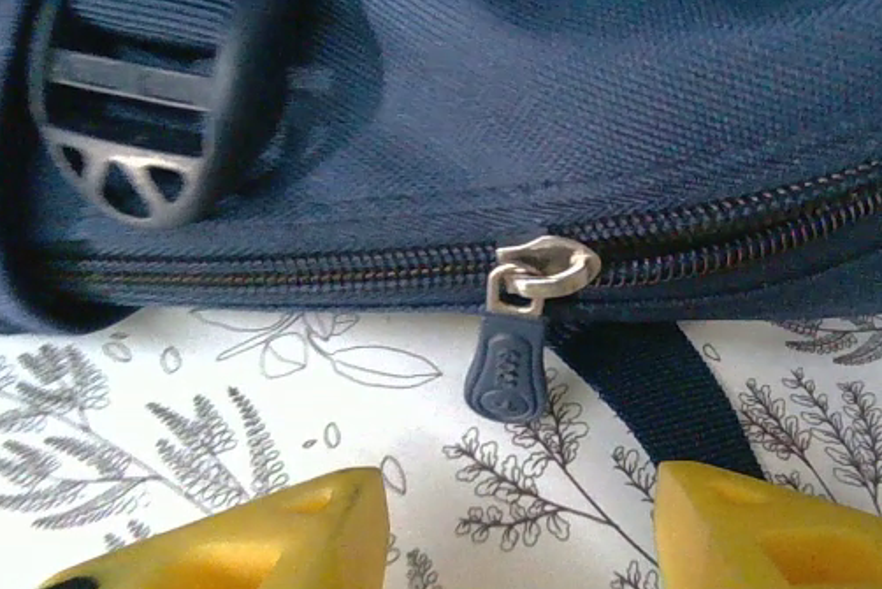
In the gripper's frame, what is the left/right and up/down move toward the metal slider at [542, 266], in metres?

right 0.003; up 0.029

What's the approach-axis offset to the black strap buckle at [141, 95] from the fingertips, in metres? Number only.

0.016

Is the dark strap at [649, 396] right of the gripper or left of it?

right

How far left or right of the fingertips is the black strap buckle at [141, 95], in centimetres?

left 4.8

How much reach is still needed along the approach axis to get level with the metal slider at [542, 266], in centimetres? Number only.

1.2

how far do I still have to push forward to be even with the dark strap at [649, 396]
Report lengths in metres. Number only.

0.028

